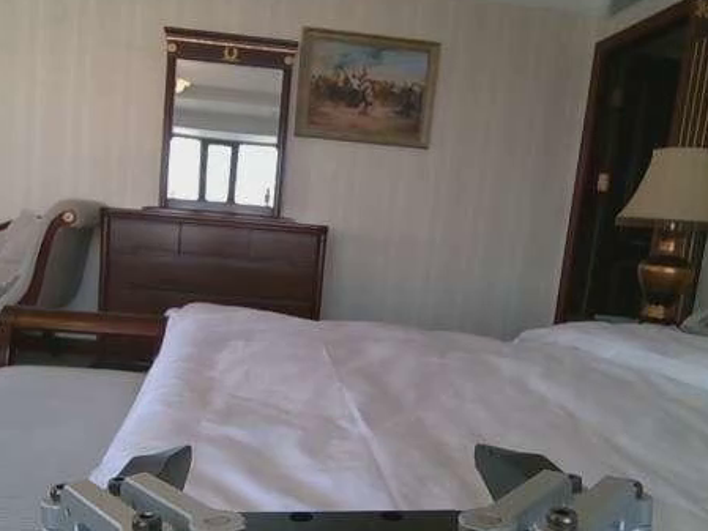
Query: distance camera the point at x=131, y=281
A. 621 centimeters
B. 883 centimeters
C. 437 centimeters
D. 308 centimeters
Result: D.
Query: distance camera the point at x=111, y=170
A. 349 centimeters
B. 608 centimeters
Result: A.
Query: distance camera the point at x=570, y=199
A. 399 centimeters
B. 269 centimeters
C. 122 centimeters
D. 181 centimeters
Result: A.
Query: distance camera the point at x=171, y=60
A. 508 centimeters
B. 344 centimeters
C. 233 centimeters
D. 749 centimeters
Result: B.
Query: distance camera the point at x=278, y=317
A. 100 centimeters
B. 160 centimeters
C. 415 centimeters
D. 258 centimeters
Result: B.
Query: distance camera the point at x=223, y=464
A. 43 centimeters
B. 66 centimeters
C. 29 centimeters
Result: B.
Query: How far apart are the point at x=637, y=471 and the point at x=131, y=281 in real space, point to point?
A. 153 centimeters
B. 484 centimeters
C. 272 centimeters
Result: C.
